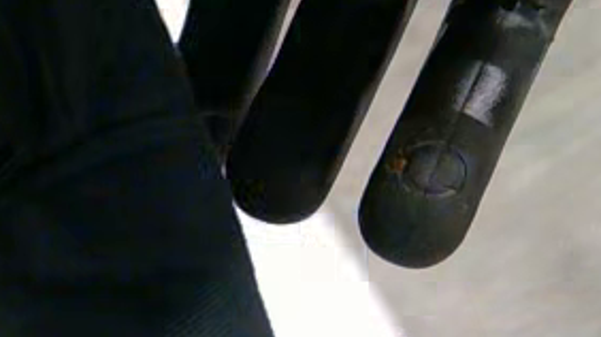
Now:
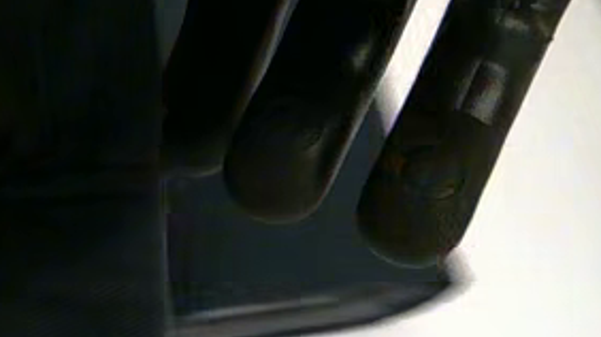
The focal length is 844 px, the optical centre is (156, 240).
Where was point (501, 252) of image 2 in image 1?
out of view
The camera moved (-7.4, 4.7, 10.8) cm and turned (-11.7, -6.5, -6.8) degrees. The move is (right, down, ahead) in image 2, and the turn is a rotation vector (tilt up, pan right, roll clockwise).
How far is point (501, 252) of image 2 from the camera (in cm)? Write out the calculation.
Same point in image 1: out of view, so can't triangulate
Estimated depth ≈ 38.9 cm
